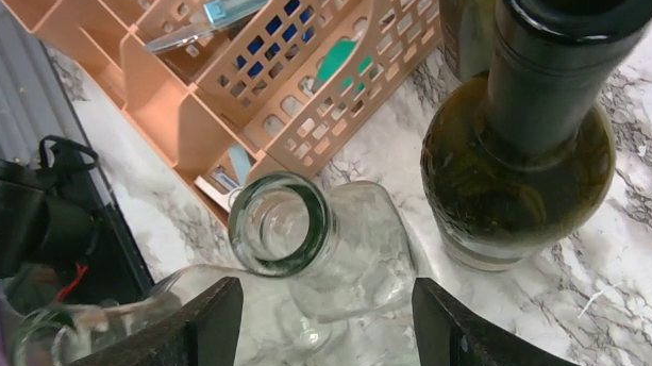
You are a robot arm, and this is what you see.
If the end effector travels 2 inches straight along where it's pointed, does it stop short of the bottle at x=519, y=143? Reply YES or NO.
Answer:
NO.
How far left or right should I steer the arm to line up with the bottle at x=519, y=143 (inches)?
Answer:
right 2.2
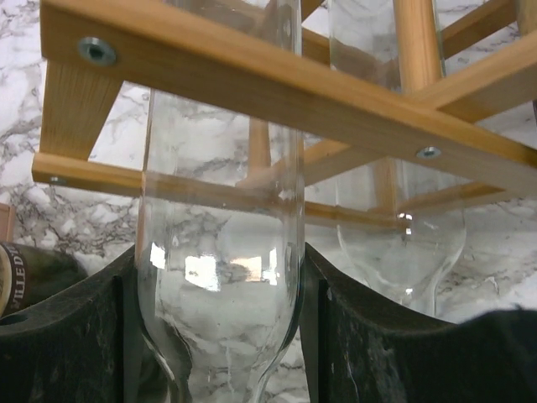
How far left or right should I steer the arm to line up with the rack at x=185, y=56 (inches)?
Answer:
left 0.2
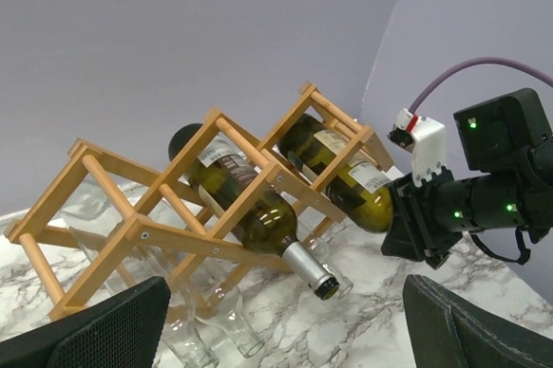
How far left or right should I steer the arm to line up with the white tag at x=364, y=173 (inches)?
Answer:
right 3.4
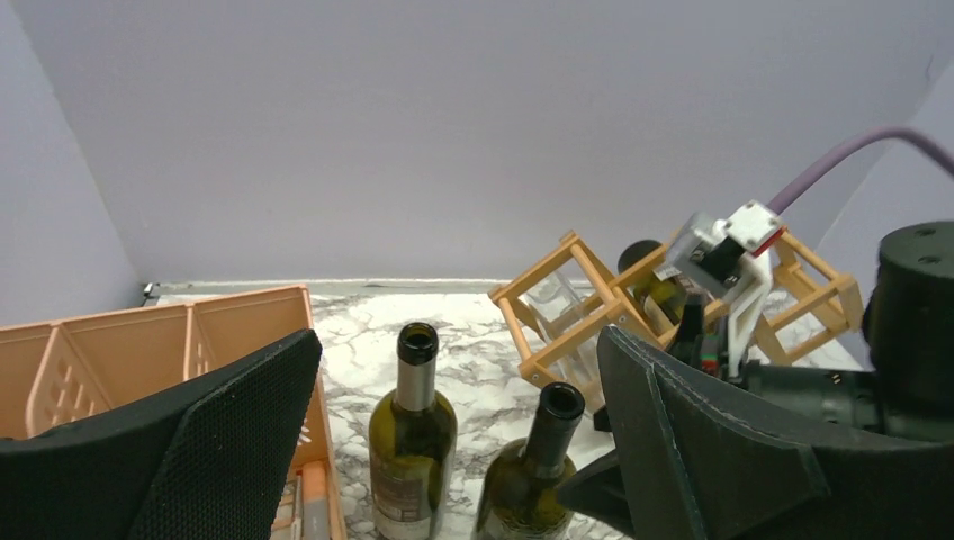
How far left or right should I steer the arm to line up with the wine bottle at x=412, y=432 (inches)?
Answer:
left 1.8
